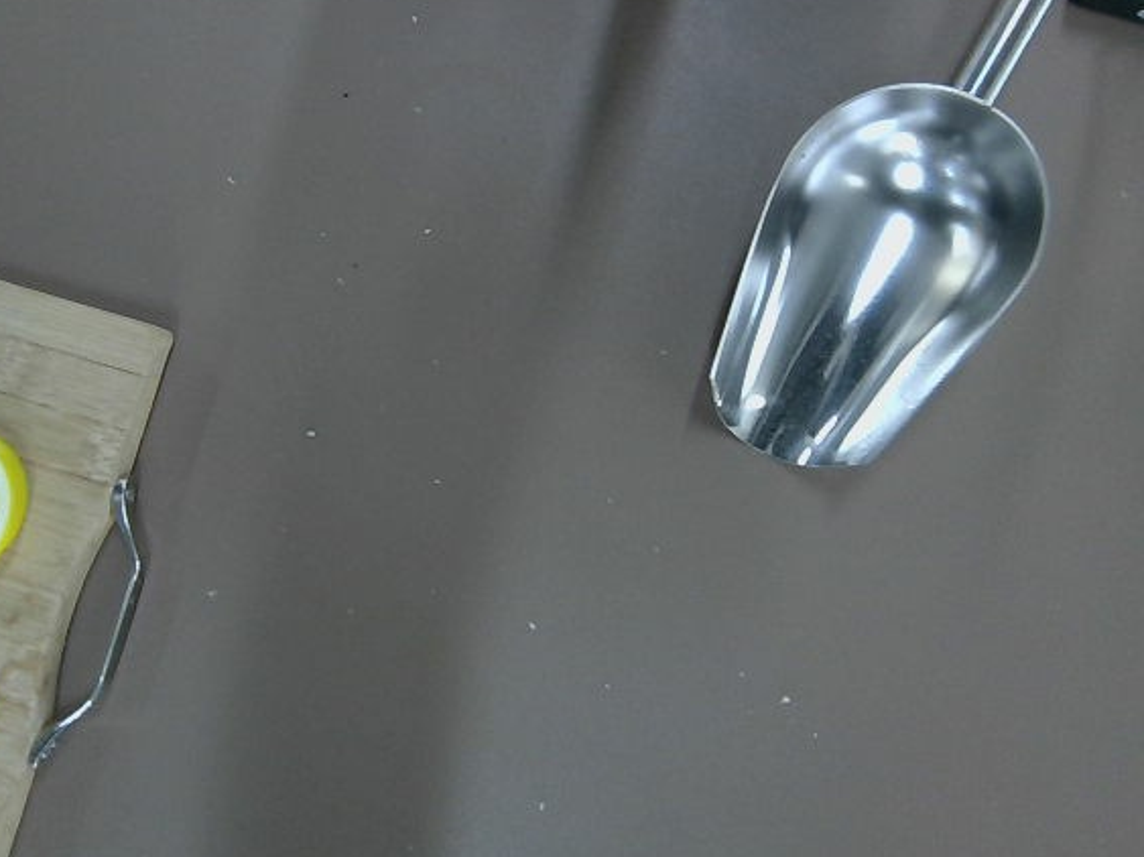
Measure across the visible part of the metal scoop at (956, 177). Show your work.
Physical size ≈ 8.7 cm
Endpoints: (827, 113), (1045, 222)
Size in the image = sqrt((1045 - 827)^2 + (222 - 113)^2) = 244 px
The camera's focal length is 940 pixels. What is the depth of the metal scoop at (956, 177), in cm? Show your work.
Depth = focal length * physical size / size in the image = 940 * 8.7 / 244 = 33.5 cm
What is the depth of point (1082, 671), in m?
0.365
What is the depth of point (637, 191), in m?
0.388
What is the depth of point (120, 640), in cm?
37.4
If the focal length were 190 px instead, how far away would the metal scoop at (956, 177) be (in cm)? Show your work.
Depth = focal length * physical size / size in the image = 190 * 8.7 / 244 = 6.8 cm
